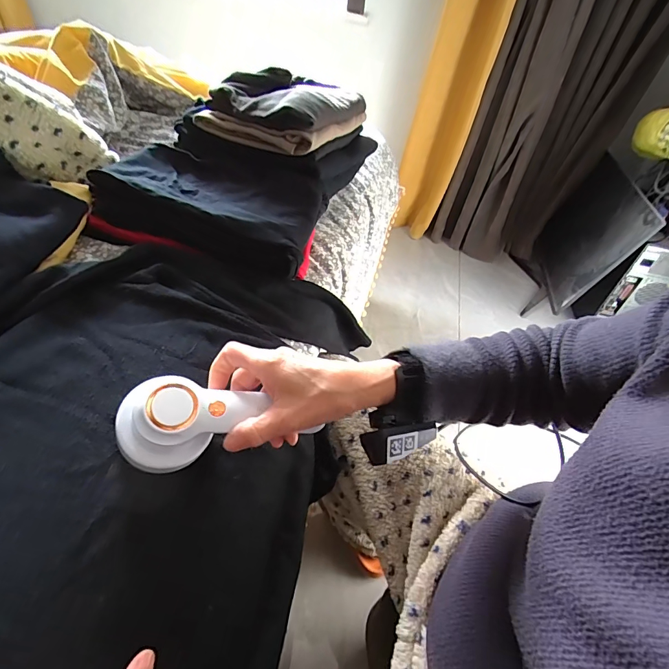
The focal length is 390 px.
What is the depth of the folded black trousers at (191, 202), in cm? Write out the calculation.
Opposite edges: (88, 172), (309, 238)
Physical size: about 33.5 cm
Size in the image = sqrt((309 - 88)^2 + (238 - 172)^2) = 231 px
Distance from the camera = focal length * physical size / size in the image = 390 * 33.5 / 231 = 56.6 cm
